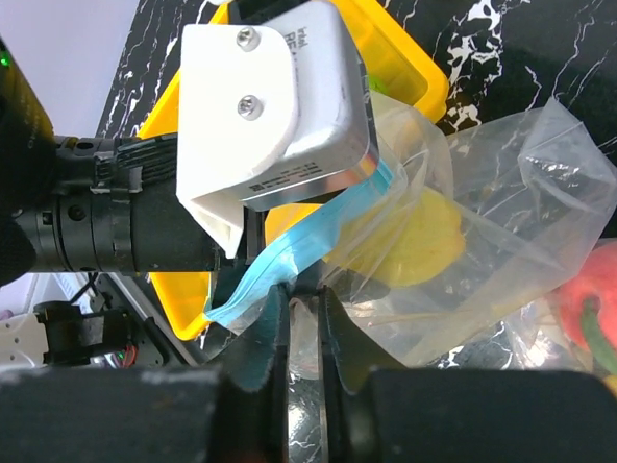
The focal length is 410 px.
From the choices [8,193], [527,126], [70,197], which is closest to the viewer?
[8,193]

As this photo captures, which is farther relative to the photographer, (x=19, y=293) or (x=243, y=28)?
(x=19, y=293)

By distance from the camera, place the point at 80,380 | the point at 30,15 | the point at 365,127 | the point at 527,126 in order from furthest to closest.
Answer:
the point at 30,15, the point at 527,126, the point at 365,127, the point at 80,380

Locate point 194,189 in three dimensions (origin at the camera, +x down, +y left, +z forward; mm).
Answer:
(-10, 27, 97)

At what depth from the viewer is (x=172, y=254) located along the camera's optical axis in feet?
0.527

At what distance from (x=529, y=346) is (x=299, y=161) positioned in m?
0.256

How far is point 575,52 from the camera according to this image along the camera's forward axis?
0.968 ft

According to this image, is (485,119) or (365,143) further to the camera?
(485,119)

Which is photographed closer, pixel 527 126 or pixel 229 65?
pixel 229 65

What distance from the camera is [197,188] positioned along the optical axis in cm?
9.7

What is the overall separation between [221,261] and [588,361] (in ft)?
0.733

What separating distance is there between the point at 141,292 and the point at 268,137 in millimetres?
580

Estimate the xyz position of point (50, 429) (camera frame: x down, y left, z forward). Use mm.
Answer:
(15, 20, 31)

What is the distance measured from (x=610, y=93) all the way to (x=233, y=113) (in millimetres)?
303

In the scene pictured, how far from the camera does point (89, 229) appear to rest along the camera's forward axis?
14.6cm

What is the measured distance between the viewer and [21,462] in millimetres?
29

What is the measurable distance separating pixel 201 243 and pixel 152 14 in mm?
564

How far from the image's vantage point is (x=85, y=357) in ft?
1.739

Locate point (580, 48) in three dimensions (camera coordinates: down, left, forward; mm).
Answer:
(-132, -196, 294)

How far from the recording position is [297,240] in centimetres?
14.0

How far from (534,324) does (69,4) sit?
705 mm

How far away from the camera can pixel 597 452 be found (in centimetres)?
2.9

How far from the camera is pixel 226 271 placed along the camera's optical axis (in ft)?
0.528
